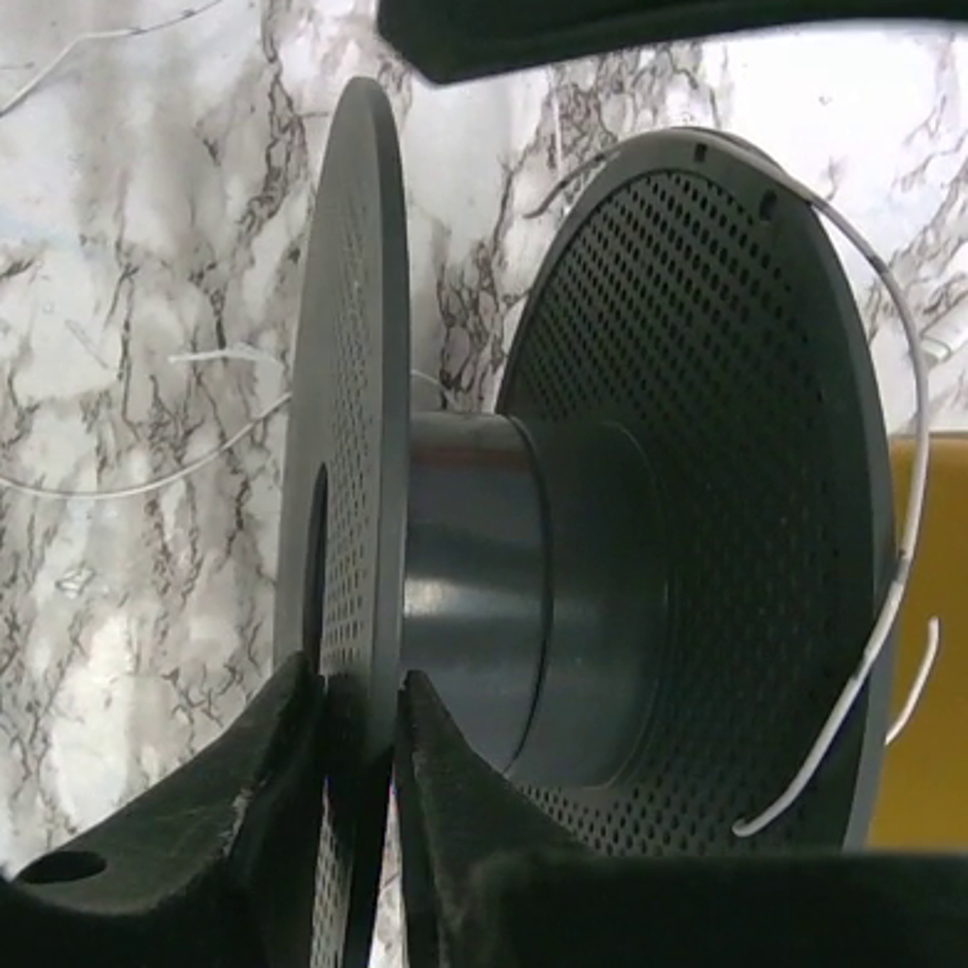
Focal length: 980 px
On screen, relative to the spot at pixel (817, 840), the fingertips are higher.
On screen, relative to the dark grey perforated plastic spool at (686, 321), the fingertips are lower.
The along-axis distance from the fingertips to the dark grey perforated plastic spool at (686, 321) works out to 6.3cm.
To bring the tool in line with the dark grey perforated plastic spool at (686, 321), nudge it right.
